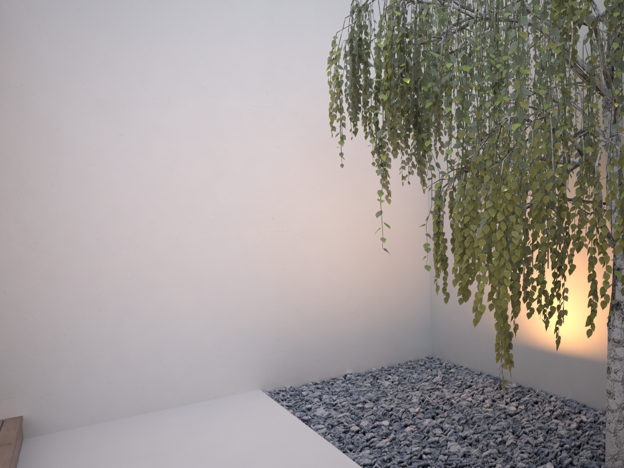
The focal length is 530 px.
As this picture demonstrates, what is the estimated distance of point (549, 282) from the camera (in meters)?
3.14

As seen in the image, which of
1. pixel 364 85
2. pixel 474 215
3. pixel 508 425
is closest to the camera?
pixel 474 215

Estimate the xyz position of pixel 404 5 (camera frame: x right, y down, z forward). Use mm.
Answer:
(318, -837, 1966)

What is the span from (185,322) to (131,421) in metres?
0.66

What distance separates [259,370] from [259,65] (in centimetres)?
214

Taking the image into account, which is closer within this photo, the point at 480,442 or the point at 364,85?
the point at 364,85

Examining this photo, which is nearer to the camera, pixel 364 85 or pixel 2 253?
pixel 364 85

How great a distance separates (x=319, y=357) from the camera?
162 inches

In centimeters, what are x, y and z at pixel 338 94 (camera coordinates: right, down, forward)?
(10, -56, 220)

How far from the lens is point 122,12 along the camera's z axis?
146 inches

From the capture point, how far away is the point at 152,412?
3.70 metres

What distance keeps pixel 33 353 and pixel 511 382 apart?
295 cm

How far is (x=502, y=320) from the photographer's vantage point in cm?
141

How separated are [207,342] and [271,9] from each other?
234 centimetres

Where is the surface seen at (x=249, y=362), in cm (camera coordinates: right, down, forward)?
(-42, 91, 392)

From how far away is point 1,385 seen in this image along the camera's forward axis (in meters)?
3.45

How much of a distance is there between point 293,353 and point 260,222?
996mm

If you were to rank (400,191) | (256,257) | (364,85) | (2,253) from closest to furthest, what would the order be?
(364,85) → (2,253) → (256,257) → (400,191)

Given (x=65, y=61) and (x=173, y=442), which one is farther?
(x=65, y=61)

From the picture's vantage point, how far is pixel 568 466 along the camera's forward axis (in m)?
2.16

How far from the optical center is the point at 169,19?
3.79 m

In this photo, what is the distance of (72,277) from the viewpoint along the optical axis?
357 centimetres

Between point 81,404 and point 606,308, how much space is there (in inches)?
125
